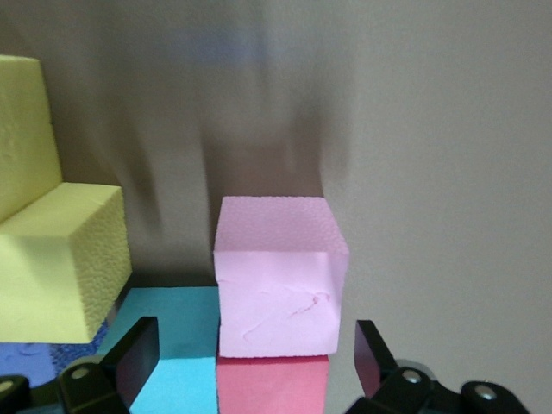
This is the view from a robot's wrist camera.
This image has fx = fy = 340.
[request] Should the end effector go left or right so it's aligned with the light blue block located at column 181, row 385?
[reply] left
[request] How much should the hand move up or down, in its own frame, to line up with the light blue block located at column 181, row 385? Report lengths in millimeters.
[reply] 31 down
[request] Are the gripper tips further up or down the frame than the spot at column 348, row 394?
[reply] Up
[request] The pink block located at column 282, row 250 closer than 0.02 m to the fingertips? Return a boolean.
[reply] False
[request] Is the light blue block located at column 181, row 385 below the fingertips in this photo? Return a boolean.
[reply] True
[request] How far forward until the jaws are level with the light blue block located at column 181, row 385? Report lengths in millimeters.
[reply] 8
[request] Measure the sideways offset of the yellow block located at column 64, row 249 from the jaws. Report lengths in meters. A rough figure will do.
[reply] 0.08 left
